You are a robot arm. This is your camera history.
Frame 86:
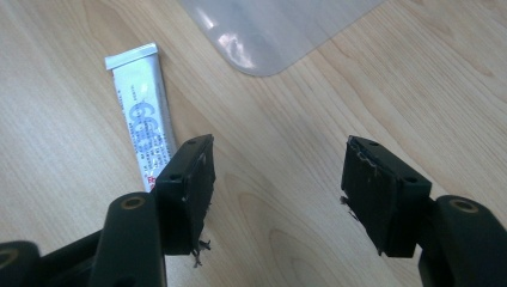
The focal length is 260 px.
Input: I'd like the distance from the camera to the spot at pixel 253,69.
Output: 18.4 cm
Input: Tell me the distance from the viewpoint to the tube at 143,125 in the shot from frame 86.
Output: 15.0 cm
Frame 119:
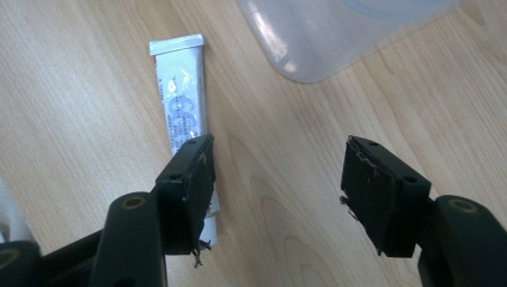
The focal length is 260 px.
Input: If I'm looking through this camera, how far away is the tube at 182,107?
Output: 15.4 cm
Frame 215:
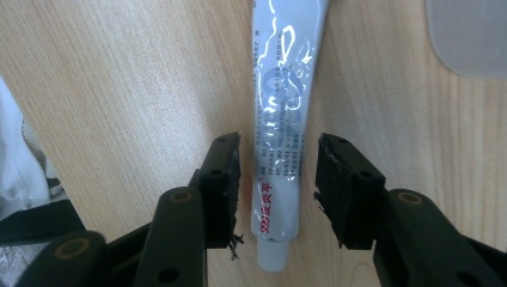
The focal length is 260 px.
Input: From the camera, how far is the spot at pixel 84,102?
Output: 11.0 cm
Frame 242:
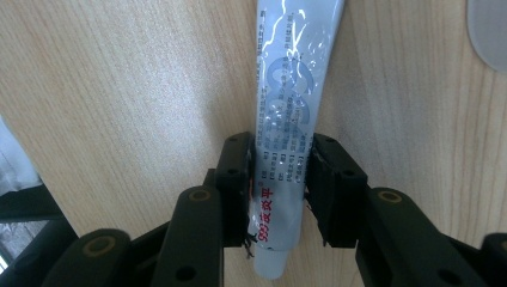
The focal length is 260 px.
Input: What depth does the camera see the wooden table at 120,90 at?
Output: 9.7 cm
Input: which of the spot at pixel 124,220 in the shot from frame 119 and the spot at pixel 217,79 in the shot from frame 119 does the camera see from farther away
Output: the spot at pixel 217,79 in the shot from frame 119
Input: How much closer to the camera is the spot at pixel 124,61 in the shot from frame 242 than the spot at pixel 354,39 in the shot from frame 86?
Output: 11.1 cm
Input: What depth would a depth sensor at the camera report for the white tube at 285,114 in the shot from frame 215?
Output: 10.2 cm
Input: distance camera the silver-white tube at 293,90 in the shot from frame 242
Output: 7.3 cm
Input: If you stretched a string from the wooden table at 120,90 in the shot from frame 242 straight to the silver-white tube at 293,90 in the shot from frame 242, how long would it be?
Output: 6.6 cm
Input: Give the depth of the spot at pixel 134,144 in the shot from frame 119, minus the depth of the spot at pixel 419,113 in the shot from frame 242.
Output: 5.6 cm
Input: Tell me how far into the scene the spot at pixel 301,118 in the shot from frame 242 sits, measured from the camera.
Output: 7.5 cm
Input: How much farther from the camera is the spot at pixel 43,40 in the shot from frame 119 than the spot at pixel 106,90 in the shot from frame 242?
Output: 6.1 cm
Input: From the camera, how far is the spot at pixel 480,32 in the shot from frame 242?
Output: 9.3 cm
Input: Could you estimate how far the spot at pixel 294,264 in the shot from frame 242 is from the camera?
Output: 13.0 cm
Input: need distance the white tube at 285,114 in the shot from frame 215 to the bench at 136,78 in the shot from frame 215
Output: 6.4 cm
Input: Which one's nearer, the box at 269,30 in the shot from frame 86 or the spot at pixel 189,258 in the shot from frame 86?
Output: the spot at pixel 189,258 in the shot from frame 86
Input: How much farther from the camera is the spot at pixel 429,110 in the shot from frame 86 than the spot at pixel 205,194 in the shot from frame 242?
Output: 13.0 cm
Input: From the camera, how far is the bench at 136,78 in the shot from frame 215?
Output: 10.9 cm
